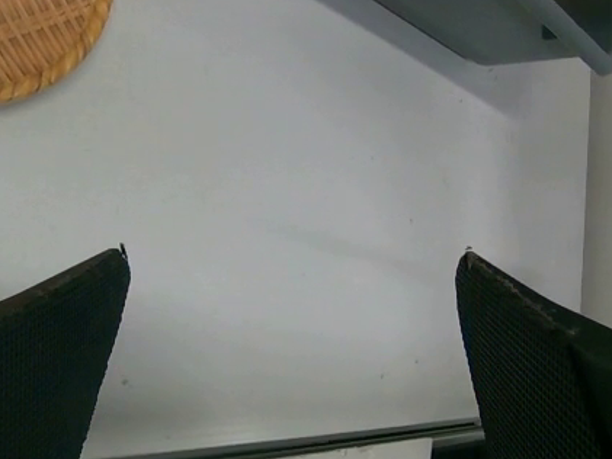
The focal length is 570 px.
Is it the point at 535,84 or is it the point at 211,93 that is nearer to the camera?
the point at 211,93

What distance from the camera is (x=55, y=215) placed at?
0.332 m

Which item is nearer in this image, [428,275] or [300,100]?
[300,100]

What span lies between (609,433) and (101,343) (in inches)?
4.11

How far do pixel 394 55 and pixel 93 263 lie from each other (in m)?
0.461

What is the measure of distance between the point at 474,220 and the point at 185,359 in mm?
374

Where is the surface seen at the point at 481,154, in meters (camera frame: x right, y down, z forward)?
(0.200, -0.085, 0.642)

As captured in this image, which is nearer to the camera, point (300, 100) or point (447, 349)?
point (300, 100)

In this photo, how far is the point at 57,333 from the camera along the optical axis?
0.359ft

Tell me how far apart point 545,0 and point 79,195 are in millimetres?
373

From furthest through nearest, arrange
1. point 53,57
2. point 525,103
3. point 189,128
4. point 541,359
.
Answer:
point 525,103 → point 189,128 → point 53,57 → point 541,359

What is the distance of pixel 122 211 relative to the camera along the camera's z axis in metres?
0.359

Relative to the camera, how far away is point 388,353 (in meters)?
0.536

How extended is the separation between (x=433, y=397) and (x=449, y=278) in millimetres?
121

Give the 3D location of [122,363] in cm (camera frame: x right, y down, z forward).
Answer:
(-11.4, 8.4, 36.2)

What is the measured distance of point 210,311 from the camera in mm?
404

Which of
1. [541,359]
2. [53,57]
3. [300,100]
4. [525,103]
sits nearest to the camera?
[541,359]

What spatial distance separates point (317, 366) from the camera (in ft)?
1.557

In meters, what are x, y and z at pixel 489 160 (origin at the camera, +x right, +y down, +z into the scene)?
(0.212, -0.080, 0.654)

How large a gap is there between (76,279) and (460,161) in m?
0.544

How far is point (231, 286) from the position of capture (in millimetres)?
416

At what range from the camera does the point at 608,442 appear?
0.237ft

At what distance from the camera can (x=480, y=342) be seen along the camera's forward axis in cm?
12.5
